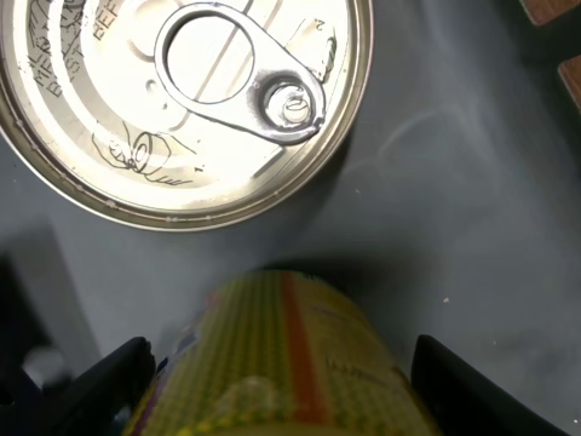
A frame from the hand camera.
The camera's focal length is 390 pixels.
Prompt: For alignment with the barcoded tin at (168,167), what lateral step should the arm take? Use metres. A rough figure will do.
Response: left: 0.02

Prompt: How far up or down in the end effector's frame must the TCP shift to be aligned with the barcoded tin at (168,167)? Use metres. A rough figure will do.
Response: up: 0.05

